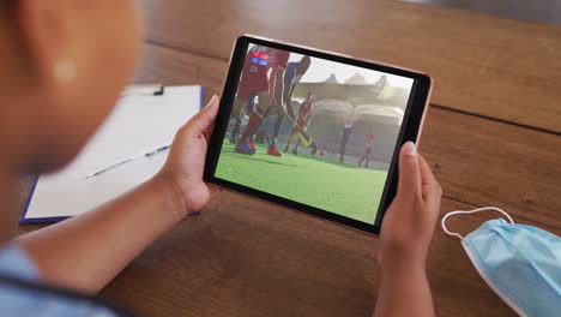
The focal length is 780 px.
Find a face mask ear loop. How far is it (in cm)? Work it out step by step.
Position in the image: (468, 213)
Endpoints: (440, 225), (506, 211)
Apparent span = √((506 − 440)² + (225 − 211)²) = 67 px
Real span ≈ 8.1 cm
Distance = focal length × real span / apparent span = 780 × 8.1 / 67 = 94.3 cm
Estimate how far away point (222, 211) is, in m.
0.98
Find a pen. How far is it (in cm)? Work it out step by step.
Position in the image: (128, 160)
Endpoints: (85, 177), (170, 145)
Apparent span = √((170 − 85)² + (177 − 145)²) = 91 px
Real span ≈ 12.2 cm
Distance = focal length × real span / apparent span = 780 × 12.2 / 91 = 104.6 cm
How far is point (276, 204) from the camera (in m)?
0.94
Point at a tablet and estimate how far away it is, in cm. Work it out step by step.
Position in the image: (314, 130)
Endpoints: (218, 115), (415, 139)
Apparent span = √((415 − 218)² + (139 − 115)²) = 198 px
Real span ≈ 24.0 cm
Distance = focal length × real span / apparent span = 780 × 24.0 / 198 = 94.5 cm
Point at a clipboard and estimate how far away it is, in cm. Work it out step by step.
Position in the image: (113, 148)
Endpoints: (19, 222), (199, 85)
Apparent span = √((199 − 19)² + (222 − 85)²) = 226 px
Real span ≈ 30.4 cm
Distance = focal length × real span / apparent span = 780 × 30.4 / 226 = 104.9 cm
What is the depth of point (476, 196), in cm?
96.8
